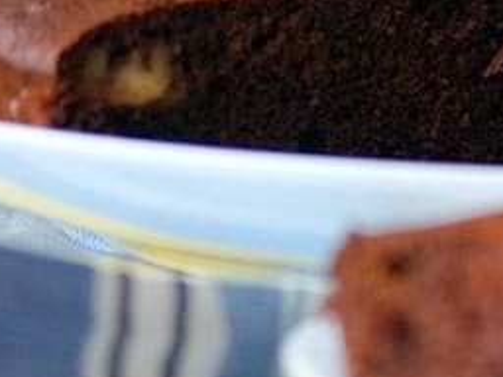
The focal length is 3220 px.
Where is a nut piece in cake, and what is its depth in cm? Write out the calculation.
Position in the image: (132, 75)
Edge pixels: (83, 79), (177, 73)
Span in pixels = √((177 − 83)² + (79 − 73)²) = 94 px
Real span ≈ 1.6 cm
Depth = focal length × real span ÷ span in pixels = 3220 × 1.6 ÷ 94 = 54.8 cm
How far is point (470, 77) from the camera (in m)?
0.61
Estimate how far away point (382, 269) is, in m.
0.44
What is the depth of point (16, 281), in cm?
44.9
